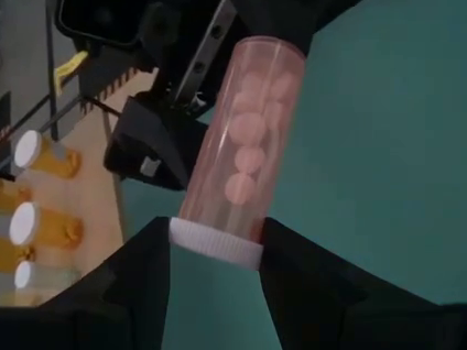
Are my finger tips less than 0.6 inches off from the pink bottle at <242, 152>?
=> Nope.
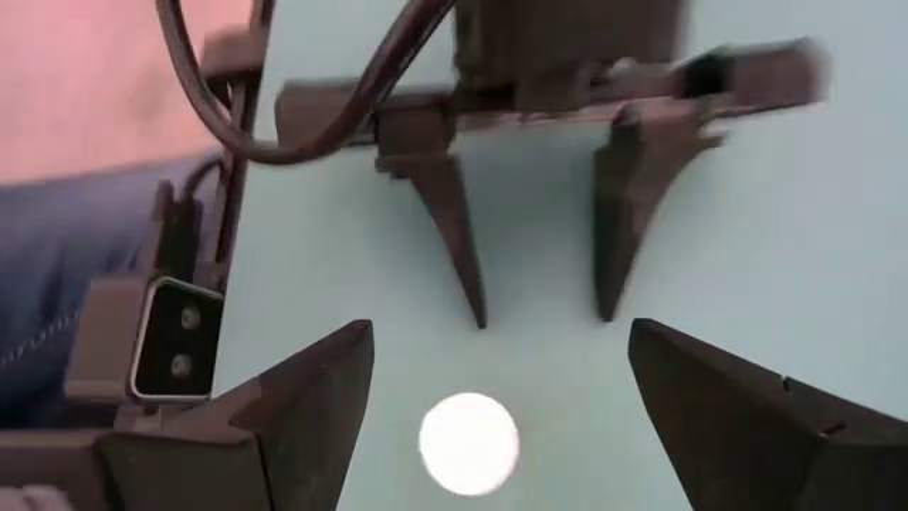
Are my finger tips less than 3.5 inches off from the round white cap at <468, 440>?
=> Yep.
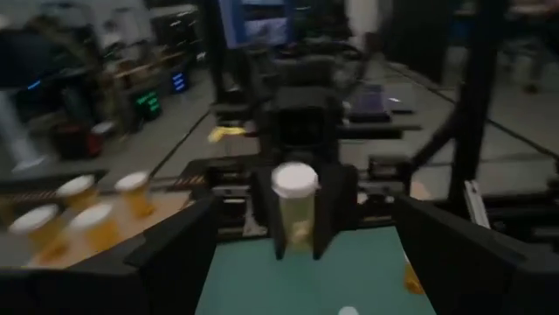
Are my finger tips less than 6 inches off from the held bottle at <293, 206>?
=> Yep.
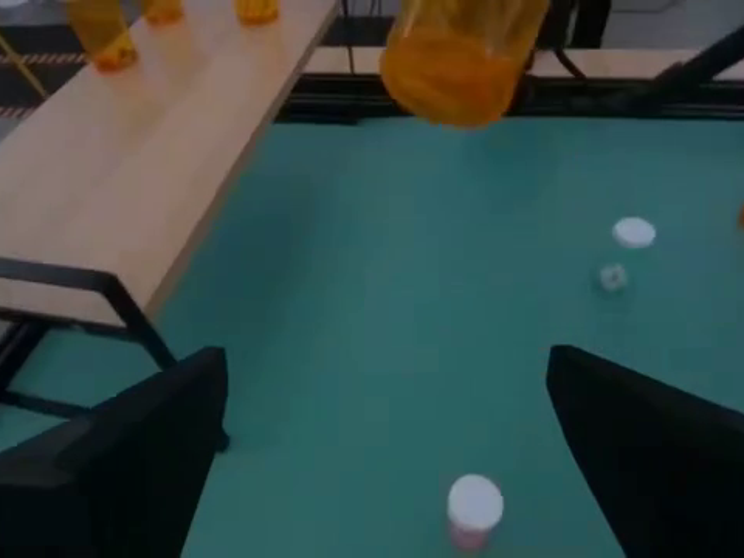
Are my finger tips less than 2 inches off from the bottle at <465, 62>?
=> Nope.
